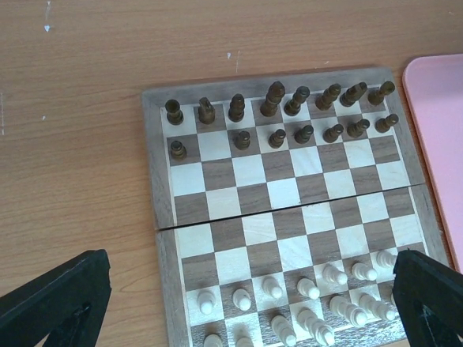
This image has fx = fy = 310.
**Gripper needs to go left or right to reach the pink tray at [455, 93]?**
right

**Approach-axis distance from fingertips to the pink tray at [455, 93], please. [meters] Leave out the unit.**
0.324

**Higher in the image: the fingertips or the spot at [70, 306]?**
the fingertips

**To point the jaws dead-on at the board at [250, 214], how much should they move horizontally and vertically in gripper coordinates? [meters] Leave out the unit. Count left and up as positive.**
[0.002, -0.106]

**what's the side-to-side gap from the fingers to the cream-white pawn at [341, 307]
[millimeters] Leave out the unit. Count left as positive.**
-81

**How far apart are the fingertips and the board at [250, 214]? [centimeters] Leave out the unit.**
21.0

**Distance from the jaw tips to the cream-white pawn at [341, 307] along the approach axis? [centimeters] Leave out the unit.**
12.4

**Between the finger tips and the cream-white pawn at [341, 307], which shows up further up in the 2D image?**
the finger tips

